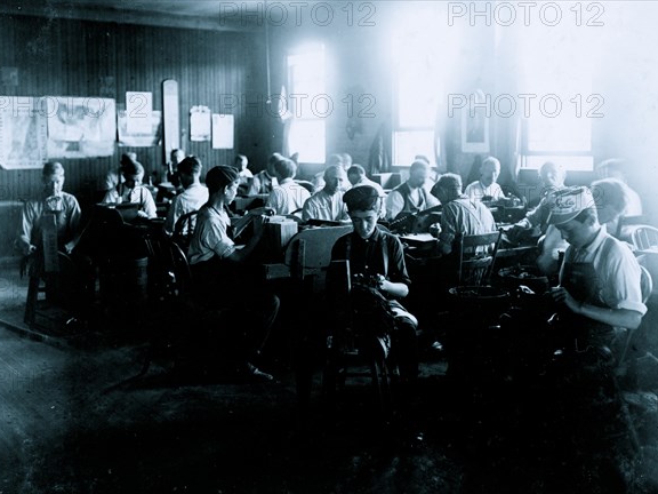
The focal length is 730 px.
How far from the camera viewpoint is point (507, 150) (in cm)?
892

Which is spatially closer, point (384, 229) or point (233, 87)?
point (384, 229)

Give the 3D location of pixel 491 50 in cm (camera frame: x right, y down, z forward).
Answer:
(201, -242, 905)

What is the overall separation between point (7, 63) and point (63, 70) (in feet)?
2.70

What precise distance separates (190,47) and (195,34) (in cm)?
24

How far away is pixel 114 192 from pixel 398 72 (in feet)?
15.2

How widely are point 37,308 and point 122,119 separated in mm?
5666

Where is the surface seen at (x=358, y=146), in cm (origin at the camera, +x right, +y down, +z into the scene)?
(45, -153, 1123)

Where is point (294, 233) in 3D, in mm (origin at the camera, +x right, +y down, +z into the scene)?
(-221, -84, 4669)

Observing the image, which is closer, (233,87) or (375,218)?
(375,218)

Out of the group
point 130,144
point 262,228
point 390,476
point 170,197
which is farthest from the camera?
point 130,144

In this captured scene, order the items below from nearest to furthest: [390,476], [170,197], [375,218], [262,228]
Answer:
[390,476], [375,218], [262,228], [170,197]

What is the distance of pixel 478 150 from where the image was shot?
933 centimetres

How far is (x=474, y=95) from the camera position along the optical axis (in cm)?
930

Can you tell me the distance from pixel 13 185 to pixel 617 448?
985 centimetres

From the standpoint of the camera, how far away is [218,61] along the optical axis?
12.7 m

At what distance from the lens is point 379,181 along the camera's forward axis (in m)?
9.88

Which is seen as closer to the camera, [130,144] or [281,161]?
[281,161]

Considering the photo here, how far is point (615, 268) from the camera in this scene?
3312mm

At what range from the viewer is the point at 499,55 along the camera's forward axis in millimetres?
8986

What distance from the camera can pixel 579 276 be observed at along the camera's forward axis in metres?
3.42

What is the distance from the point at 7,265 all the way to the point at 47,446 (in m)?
6.57

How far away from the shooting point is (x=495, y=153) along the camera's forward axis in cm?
911
